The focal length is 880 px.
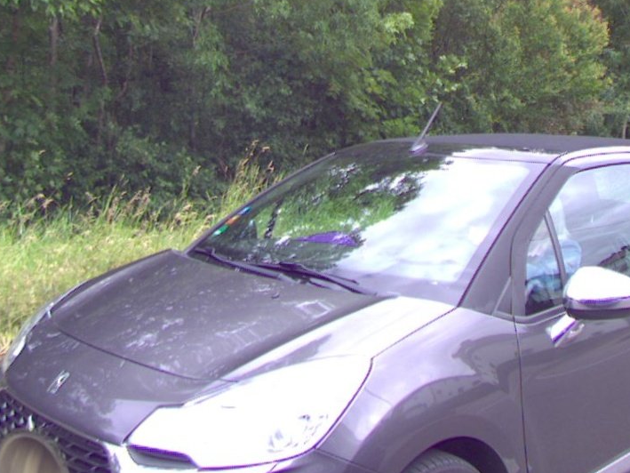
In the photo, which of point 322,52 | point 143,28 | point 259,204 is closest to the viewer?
point 259,204

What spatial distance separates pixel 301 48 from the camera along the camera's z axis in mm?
12851

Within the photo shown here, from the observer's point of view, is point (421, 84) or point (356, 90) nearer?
point (356, 90)

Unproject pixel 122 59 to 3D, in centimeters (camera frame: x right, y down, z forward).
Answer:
(-341, -300, 1514)

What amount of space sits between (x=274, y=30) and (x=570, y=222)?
10.8 m

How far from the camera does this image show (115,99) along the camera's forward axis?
542 inches

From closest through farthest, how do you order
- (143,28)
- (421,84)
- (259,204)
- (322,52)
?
(259,204)
(143,28)
(322,52)
(421,84)

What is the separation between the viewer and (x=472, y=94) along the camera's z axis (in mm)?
16543

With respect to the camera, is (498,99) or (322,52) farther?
(498,99)

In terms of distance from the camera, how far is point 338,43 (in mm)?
12545

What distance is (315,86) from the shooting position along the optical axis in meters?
14.9

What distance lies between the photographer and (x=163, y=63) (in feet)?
45.4

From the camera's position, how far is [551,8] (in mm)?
16822

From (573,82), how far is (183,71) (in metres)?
7.91

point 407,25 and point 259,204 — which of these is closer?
point 259,204

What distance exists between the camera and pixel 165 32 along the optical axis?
12380 millimetres

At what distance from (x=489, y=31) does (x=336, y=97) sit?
4.00 metres

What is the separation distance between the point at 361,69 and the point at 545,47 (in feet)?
16.1

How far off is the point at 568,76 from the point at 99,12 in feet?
32.4

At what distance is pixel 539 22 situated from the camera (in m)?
16.7

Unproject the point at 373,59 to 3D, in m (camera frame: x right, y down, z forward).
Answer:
(0.98, -2.88, 14.84)

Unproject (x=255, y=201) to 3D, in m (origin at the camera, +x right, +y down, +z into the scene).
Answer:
(-0.26, -0.14, 3.77)

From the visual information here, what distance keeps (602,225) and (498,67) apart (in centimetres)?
1329
